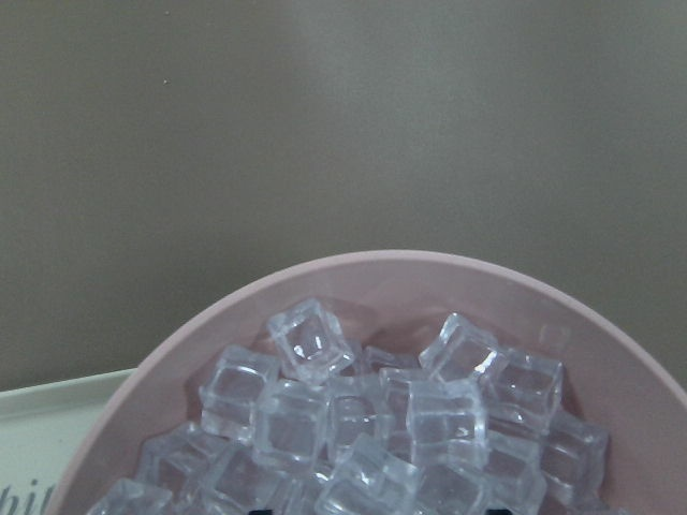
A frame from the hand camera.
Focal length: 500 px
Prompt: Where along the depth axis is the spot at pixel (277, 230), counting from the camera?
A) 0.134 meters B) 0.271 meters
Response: B)

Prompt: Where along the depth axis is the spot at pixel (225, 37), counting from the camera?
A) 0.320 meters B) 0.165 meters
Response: A)

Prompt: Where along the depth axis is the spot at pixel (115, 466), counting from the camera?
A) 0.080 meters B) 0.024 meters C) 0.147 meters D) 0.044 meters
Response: C)

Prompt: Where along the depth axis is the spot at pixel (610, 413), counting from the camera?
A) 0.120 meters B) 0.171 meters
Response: B)

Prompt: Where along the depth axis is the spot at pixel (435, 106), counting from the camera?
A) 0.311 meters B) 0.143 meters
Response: A)

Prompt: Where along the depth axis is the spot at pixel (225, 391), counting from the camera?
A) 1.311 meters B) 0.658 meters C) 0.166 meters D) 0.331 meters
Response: C)

